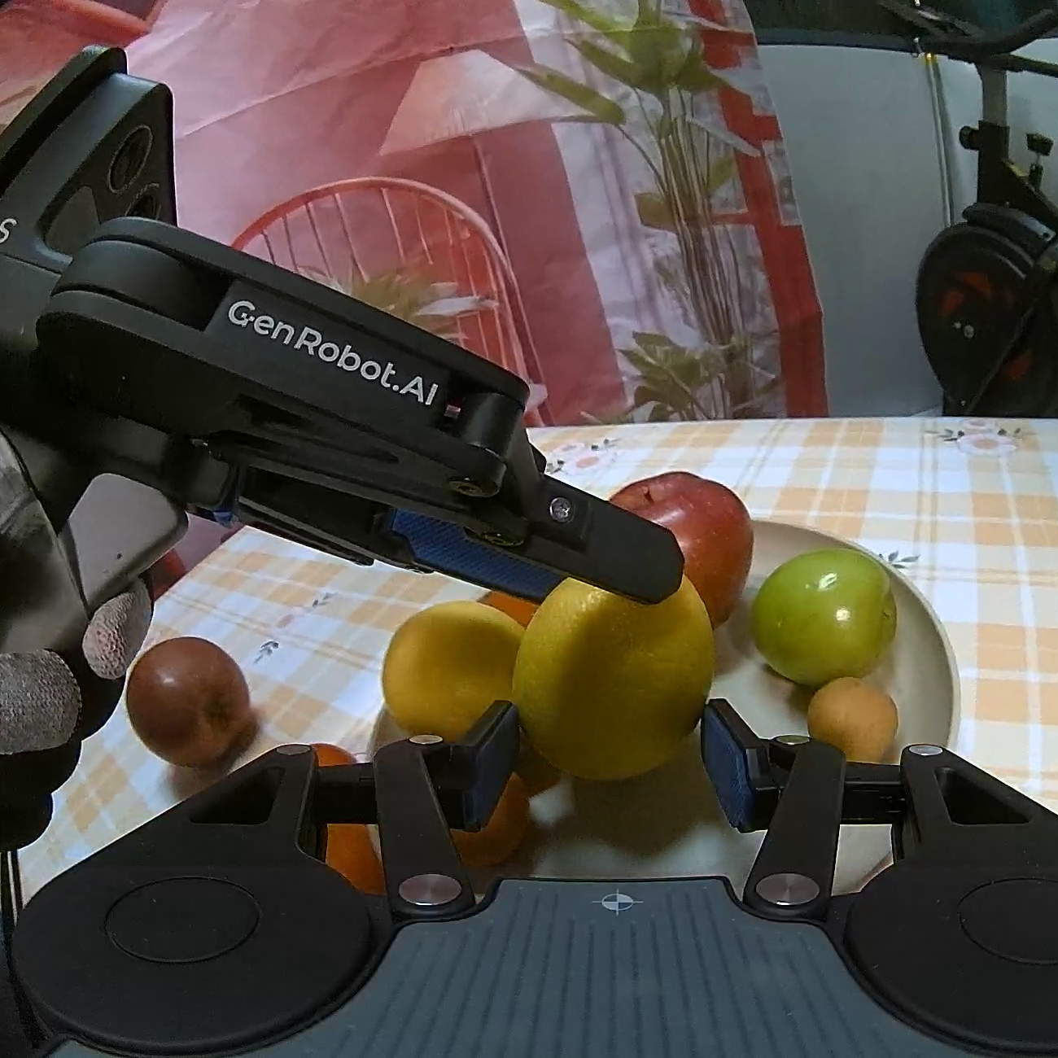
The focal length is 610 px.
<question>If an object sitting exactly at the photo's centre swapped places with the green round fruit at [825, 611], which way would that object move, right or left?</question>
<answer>right</answer>
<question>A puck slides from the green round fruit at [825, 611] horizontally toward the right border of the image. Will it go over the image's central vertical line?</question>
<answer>no</answer>
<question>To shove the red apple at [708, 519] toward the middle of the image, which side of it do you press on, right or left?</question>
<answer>right</answer>
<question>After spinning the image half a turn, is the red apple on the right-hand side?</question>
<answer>no</answer>
